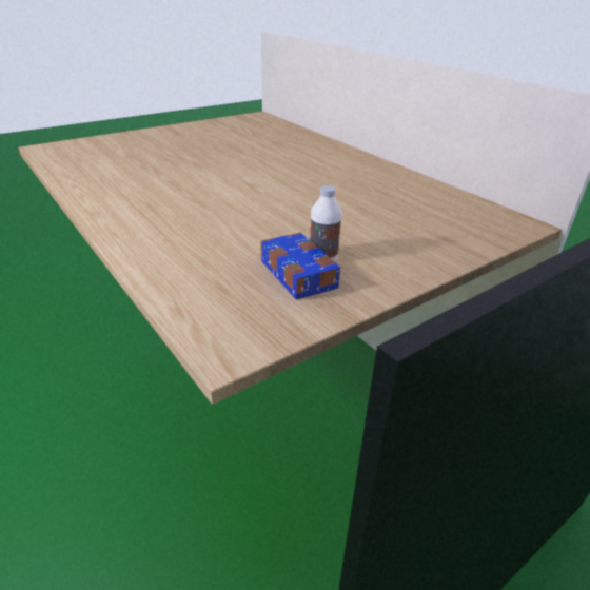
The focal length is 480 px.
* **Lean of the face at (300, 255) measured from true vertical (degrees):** 90
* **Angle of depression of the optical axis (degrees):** 34
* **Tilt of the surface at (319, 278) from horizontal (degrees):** 89
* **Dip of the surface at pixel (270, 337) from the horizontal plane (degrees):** 0
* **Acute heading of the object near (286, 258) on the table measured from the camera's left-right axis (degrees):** 63
